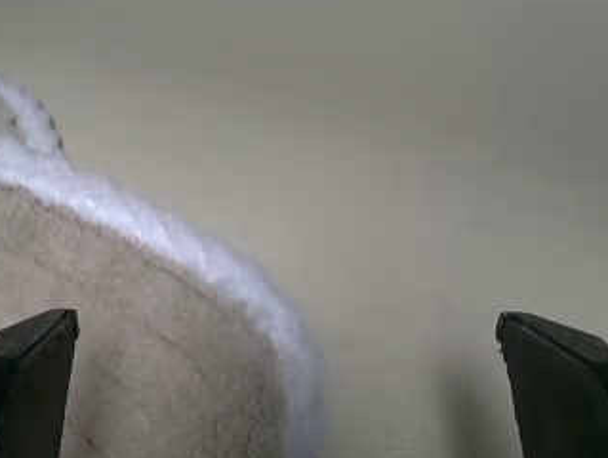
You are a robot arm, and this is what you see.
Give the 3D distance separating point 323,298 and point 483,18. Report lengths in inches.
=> about 4in
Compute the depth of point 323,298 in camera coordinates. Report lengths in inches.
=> about 7in
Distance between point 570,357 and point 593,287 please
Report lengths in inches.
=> about 3in
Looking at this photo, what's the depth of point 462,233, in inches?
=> about 8in
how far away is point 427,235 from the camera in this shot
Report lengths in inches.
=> about 8in
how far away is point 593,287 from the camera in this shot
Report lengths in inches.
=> about 7in
